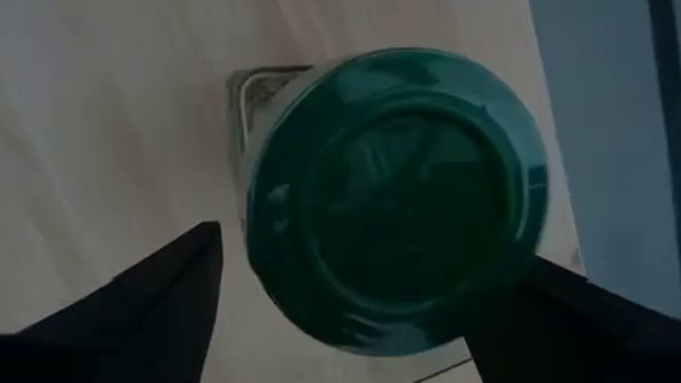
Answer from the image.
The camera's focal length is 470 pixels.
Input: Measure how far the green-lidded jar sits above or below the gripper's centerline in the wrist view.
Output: up by 2.6 cm
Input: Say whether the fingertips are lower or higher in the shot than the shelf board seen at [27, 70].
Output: lower
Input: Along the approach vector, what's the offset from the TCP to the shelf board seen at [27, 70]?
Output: about 5.4 cm
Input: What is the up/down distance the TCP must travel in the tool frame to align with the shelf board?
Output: up by 3.0 cm
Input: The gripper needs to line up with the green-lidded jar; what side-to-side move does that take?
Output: right by 0.5 cm
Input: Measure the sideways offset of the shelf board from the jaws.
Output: left by 9.4 cm
